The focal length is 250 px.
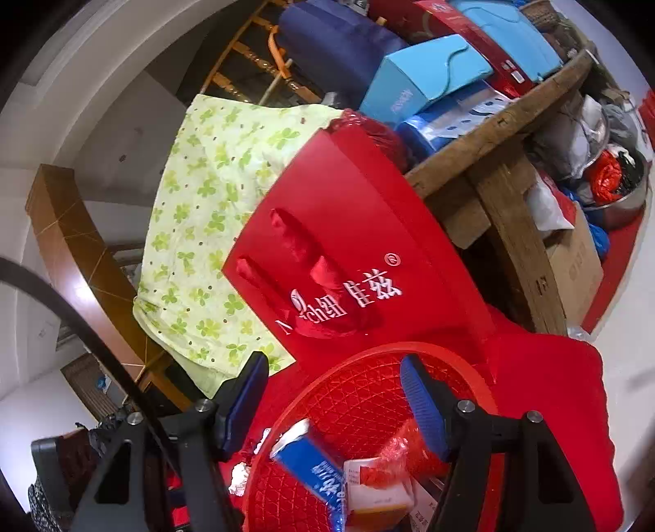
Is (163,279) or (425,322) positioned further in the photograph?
(163,279)

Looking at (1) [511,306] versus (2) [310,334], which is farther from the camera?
(1) [511,306]

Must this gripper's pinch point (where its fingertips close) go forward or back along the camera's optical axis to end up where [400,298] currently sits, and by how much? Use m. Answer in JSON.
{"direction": "forward", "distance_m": 0.124}

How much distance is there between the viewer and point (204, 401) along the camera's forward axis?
0.07 metres

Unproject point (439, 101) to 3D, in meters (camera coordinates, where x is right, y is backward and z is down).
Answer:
(0.191, -0.326, -0.332)

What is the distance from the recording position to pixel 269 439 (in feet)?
0.77

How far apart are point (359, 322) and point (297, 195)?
0.17 meters

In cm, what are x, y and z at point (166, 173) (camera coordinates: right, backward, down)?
(-91.0, -105.8, -63.2)

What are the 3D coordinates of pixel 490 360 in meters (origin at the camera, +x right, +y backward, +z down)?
(0.193, -0.254, 0.089)

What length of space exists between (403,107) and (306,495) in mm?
590

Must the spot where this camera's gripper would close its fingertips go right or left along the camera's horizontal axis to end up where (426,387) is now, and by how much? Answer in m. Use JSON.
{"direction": "right", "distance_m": 0.036}

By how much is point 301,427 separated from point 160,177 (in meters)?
3.85

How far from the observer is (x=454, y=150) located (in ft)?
0.97

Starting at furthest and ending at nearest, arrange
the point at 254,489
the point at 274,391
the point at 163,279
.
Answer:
1. the point at 163,279
2. the point at 274,391
3. the point at 254,489

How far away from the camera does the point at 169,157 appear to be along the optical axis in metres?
1.04

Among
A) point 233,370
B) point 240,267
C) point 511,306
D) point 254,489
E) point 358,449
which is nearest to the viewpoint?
point 254,489

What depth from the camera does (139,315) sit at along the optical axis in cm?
113.2

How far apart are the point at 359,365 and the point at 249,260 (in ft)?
0.69

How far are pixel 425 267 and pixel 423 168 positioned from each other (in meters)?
0.18

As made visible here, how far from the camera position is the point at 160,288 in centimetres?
114.3

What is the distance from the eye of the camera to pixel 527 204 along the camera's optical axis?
1.247 ft

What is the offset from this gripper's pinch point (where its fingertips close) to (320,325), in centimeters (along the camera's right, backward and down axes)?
(-1.7, -22.6, 1.7)

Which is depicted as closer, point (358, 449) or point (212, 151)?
point (358, 449)

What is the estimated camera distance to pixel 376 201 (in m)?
0.20

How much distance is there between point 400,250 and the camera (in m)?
0.22

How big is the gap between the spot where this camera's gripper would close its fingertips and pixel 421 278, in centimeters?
13.5

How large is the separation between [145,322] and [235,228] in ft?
2.49
